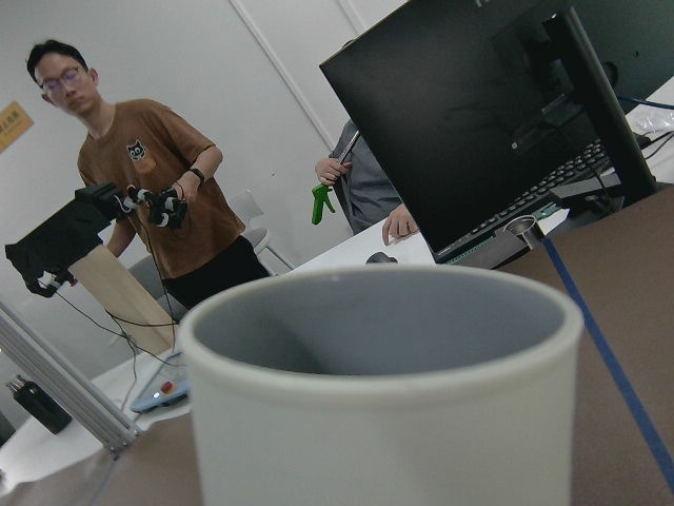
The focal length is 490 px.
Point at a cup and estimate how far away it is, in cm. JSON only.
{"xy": [373, 385], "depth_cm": 7.7}
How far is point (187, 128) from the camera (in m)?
1.88
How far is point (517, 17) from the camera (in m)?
0.64
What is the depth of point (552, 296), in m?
0.13
